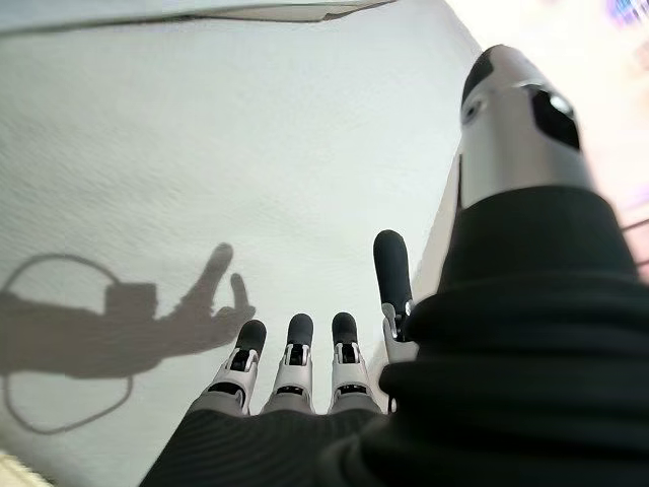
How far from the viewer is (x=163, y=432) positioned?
25.8cm

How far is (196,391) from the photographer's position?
0.27 m

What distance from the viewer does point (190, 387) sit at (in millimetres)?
264

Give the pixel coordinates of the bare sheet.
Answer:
[203, 152]
